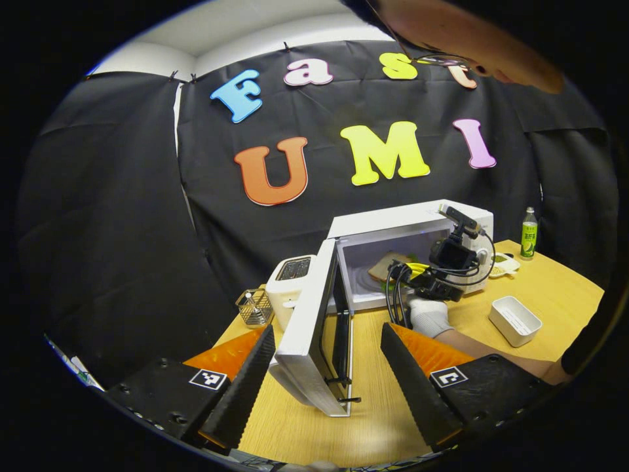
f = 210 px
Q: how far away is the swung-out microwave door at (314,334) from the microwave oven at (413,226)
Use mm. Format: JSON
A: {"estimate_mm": 343}
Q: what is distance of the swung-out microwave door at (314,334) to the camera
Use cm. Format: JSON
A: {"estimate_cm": 16.3}
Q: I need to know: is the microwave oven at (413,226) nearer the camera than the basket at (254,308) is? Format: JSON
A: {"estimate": true}
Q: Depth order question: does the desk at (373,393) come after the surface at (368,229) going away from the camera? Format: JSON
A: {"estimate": false}
